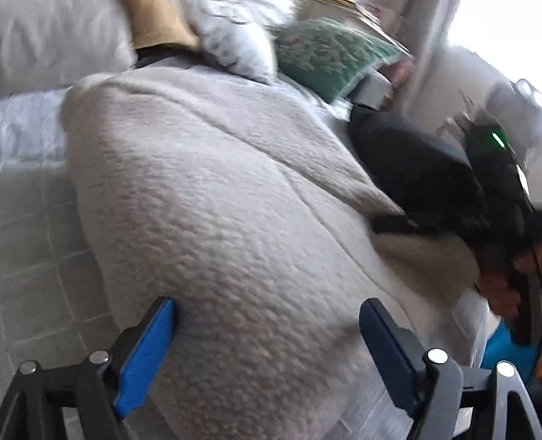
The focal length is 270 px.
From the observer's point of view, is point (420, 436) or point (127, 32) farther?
point (127, 32)

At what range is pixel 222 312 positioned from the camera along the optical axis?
0.103 meters

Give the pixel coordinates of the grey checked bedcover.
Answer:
(3, 270)

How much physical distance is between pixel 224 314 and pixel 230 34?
625 mm

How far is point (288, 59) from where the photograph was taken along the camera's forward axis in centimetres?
73.2

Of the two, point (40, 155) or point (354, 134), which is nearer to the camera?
point (40, 155)

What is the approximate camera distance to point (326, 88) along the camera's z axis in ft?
2.260

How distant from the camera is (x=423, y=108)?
62.72 inches

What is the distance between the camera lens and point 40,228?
0.190 meters

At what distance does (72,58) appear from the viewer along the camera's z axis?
29.3 cm

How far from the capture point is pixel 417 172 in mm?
338

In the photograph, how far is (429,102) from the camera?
5.079 feet

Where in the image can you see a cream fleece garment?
[234,224]

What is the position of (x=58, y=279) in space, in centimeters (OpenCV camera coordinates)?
(-17.8, 4.8, 17.2)

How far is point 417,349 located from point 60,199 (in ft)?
1.010

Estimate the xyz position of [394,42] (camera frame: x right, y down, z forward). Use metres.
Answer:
(0.673, -0.982, 1.140)

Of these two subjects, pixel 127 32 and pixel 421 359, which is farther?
pixel 127 32

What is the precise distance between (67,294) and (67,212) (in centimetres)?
8.7

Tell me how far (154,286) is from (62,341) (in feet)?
0.412
